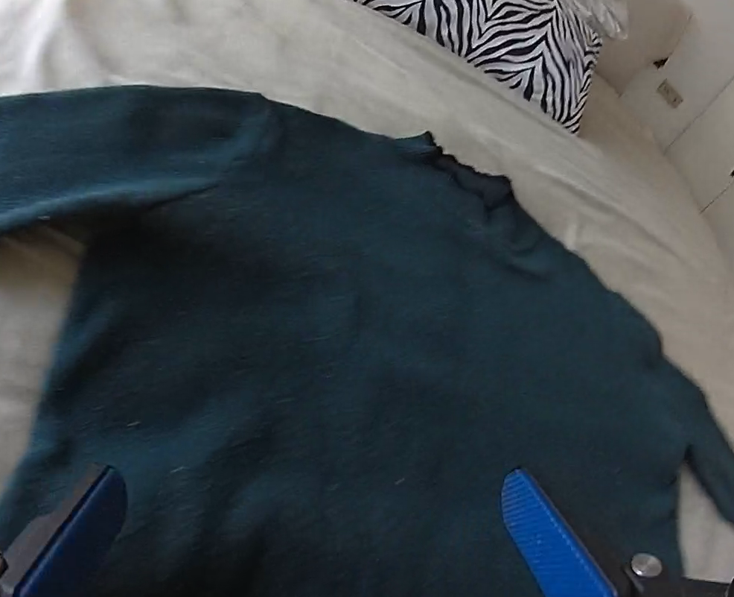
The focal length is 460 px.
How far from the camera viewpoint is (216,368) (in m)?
0.19

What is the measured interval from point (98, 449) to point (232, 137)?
19.8 centimetres

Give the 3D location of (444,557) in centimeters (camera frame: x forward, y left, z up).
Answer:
(18.9, -4.0, -12.0)

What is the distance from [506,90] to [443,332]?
596mm

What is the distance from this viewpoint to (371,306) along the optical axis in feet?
0.82

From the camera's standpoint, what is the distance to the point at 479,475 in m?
0.23

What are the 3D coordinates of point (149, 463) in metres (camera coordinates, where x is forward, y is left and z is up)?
(0.150, 0.081, -0.061)

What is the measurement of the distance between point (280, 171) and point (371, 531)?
0.21 metres

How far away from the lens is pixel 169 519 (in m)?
0.14

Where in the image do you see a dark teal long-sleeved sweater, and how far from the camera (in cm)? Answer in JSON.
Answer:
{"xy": [313, 326], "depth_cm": 22.3}

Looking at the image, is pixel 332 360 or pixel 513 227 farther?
pixel 513 227

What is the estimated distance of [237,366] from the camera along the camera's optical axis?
0.19m

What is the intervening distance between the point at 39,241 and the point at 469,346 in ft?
0.80

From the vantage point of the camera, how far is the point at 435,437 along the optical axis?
22.4 cm

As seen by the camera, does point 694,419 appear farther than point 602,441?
Yes

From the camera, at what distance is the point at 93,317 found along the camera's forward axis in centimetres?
16.8

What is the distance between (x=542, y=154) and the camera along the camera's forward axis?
571mm

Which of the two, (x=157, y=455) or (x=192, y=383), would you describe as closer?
(x=157, y=455)
